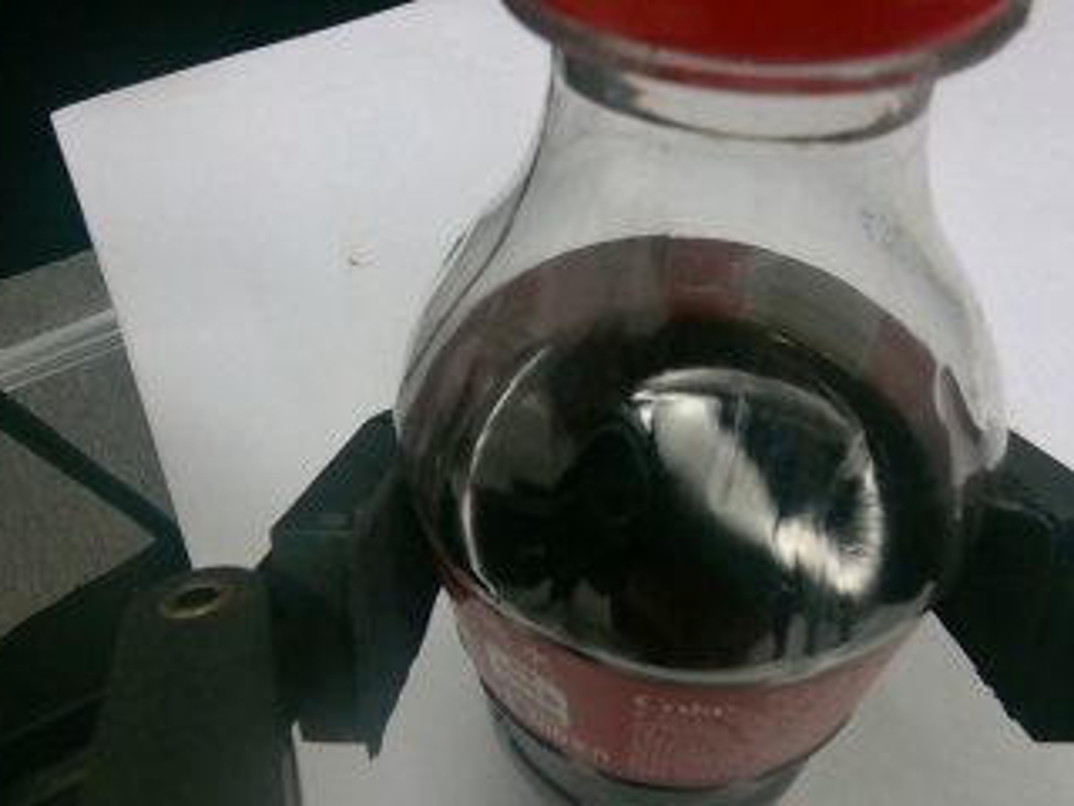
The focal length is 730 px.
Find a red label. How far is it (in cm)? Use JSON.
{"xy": [672, 733], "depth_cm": 7.7}
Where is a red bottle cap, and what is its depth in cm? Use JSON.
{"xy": [766, 38], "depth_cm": 4.7}
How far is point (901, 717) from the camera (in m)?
0.17
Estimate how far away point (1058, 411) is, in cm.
21.7
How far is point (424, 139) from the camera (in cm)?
32.3
